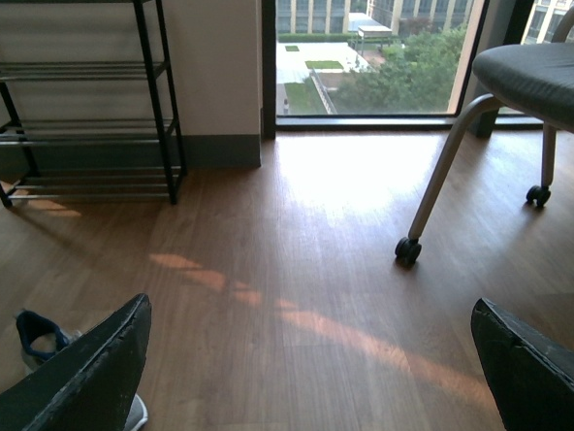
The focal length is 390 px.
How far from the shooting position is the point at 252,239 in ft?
3.157

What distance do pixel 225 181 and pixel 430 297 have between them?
27.91 inches

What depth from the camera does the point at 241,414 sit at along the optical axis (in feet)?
1.933

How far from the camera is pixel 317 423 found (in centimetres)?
57.8

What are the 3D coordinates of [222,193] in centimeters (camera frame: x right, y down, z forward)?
(-19.3, -6.5, 115.7)

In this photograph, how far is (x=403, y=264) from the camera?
0.882 m

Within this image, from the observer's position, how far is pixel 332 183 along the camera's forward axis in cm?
120.8

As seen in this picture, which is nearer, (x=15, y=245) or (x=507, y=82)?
(x=507, y=82)

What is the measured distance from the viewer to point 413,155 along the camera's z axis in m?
1.379

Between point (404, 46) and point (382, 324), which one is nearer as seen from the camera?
point (382, 324)

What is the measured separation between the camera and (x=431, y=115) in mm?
1660

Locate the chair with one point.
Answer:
[542,71]

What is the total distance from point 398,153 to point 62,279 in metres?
1.118

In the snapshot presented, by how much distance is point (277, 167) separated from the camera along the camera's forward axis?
4.274ft

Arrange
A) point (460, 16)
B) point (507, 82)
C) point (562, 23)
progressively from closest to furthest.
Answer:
point (507, 82) < point (562, 23) < point (460, 16)

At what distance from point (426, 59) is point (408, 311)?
1.158 metres

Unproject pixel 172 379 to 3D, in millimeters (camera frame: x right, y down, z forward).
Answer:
(-193, 275, 639)
